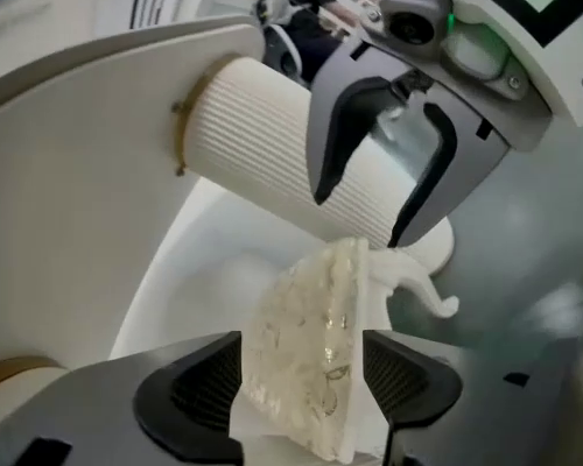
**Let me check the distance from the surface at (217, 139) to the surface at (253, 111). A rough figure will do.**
79 mm

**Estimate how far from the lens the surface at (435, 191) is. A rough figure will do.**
89 mm

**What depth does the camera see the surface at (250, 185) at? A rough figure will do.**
345 mm

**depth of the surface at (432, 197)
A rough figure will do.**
91 mm

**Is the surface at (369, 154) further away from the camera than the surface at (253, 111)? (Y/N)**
Y

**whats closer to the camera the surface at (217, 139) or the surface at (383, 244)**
The surface at (217, 139)

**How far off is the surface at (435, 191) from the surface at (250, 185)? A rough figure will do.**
315 mm

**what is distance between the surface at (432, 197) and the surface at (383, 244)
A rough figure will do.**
312 mm

